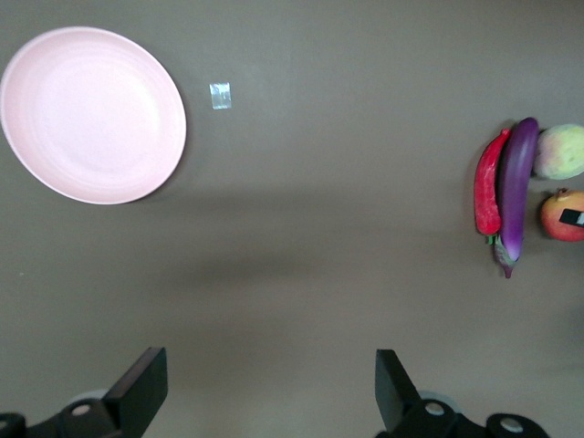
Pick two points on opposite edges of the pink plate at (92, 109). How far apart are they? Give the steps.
True size ~ 19.7 cm
Edges: (33, 174), (152, 56)
Size in pixels = sqrt((152 - 33)**2 + (174 - 56)**2) = 168 px
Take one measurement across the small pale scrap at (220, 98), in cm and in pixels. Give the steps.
True size ~ 3.1 cm
Edges: (219, 83), (222, 109)
Size in pixels = sqrt((222 - 219)**2 + (109 - 83)**2) = 26 px
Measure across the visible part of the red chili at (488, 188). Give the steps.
True size ~ 14.3 cm
Edges: (484, 234), (494, 139)
Size in pixels = sqrt((494 - 484)**2 + (234 - 139)**2) = 96 px
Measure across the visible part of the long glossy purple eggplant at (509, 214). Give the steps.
True size ~ 22.5 cm
Edges: (502, 267), (523, 119)
Size in pixels = sqrt((523 - 502)**2 + (267 - 119)**2) = 149 px
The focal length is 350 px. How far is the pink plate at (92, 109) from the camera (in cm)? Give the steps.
Depth = focal length * true size / size in pixels = 350 * 19.7 / 168 = 41.0 cm
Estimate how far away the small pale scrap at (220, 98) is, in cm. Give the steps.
Depth = focal length * true size / size in pixels = 350 * 3.1 / 26 = 41.7 cm
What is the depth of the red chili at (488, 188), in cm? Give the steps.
Depth = focal length * true size / size in pixels = 350 * 14.3 / 96 = 52.1 cm
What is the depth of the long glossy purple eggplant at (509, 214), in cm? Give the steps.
Depth = focal length * true size / size in pixels = 350 * 22.5 / 149 = 52.9 cm
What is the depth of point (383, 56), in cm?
46.9
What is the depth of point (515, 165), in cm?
50.5
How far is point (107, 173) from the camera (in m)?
0.443
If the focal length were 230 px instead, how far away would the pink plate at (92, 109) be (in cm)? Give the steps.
Depth = focal length * true size / size in pixels = 230 * 19.7 / 168 = 27.0 cm
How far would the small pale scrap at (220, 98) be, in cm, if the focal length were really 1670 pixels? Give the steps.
Depth = focal length * true size / size in pixels = 1670 * 3.1 / 26 = 199.1 cm
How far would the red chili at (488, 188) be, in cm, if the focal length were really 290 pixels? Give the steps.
Depth = focal length * true size / size in pixels = 290 * 14.3 / 96 = 43.2 cm
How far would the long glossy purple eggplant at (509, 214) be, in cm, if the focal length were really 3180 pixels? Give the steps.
Depth = focal length * true size / size in pixels = 3180 * 22.5 / 149 = 480.2 cm
